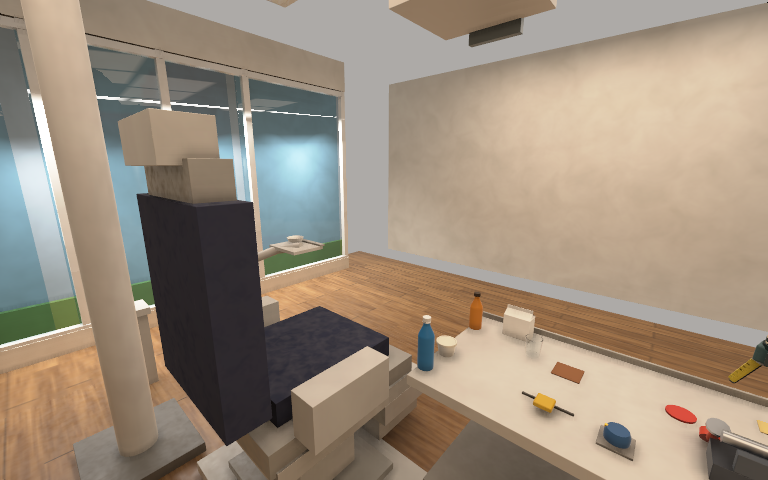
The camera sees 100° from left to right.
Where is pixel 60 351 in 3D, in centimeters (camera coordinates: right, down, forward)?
(-275.6, 95.0, 273.9)

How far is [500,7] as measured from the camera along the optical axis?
3.811 ft

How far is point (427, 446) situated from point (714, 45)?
173.51 inches

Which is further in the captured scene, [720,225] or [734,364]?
[720,225]

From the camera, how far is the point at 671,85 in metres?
3.328

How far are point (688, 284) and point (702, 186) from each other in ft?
3.451

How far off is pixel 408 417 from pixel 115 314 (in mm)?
1740

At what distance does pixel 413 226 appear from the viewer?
19.209 ft

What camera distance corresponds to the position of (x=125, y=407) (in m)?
1.666

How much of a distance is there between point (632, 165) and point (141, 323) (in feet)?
16.251

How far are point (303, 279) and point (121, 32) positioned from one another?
3129 millimetres

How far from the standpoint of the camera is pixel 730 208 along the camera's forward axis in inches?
125.76

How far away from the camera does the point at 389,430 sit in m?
1.889

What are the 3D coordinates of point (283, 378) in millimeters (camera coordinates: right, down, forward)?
(-388, 535, 1243)

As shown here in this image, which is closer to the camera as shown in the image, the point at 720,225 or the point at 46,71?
the point at 46,71

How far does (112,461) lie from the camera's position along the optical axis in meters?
1.697

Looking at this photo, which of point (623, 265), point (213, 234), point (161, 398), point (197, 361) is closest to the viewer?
point (213, 234)

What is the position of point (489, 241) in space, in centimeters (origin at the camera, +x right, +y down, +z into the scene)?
(161.8, 2.3, 493.1)

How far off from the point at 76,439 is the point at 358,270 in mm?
3499

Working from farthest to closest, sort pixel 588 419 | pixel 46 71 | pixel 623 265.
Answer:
pixel 623 265 → pixel 46 71 → pixel 588 419

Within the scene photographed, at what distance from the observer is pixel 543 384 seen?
3.573 feet

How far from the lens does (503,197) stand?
15.345 feet
